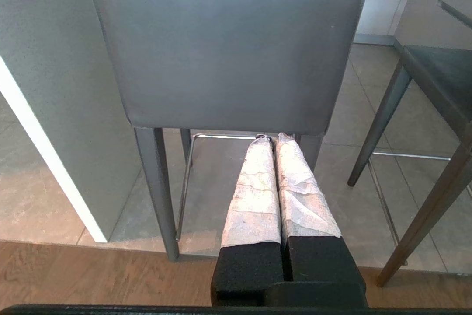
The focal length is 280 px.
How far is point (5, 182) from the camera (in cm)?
105.6
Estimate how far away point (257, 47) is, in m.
0.401
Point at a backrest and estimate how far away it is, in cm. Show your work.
Location: (229, 64)
Opposite edges: (114, 67), (345, 67)
Size in pixels = 345 − 114 = 231 px
Physical size ≈ 35.0 cm
Distance = focal length × physical size / size in pixels = 280 × 35.0 / 231 = 42.4 cm
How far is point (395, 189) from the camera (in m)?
1.124
